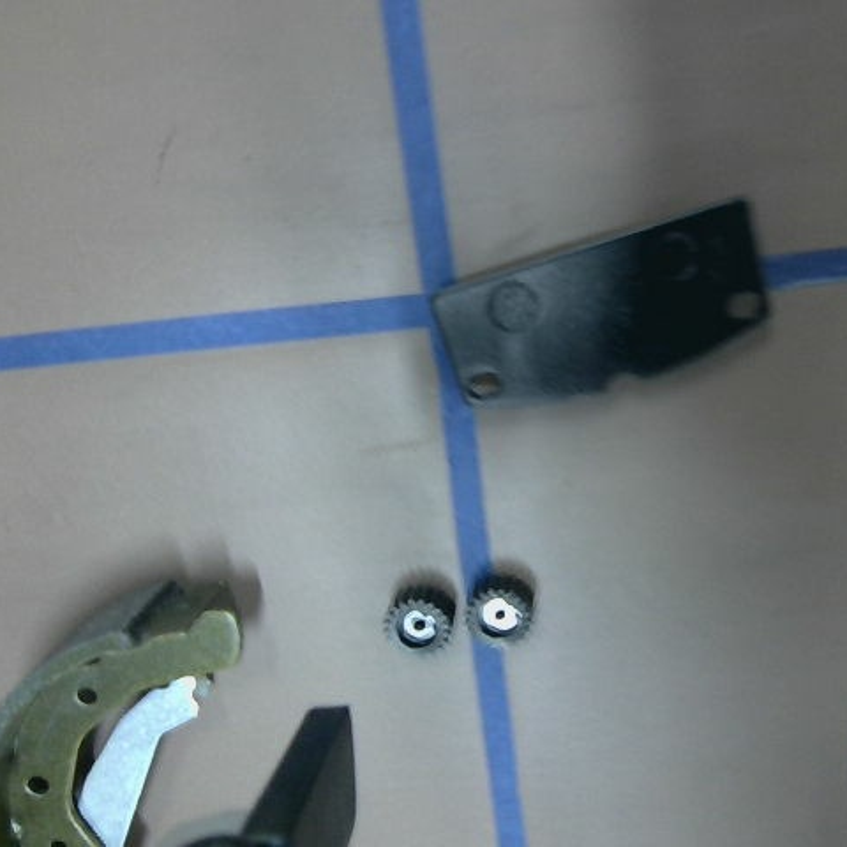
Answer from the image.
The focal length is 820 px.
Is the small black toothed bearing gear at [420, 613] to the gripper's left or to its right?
left
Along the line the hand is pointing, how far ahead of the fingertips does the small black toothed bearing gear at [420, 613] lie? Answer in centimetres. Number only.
9.7
